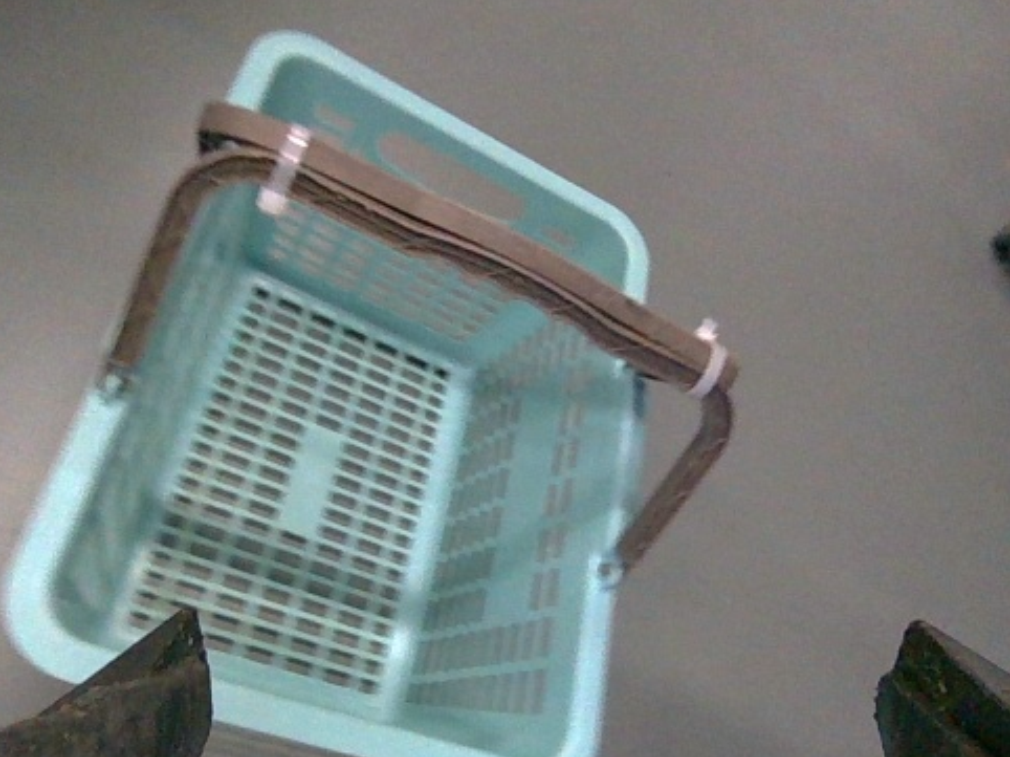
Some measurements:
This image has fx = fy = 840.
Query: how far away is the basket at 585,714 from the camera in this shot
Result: About 43.5cm.
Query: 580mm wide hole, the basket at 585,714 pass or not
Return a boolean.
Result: True
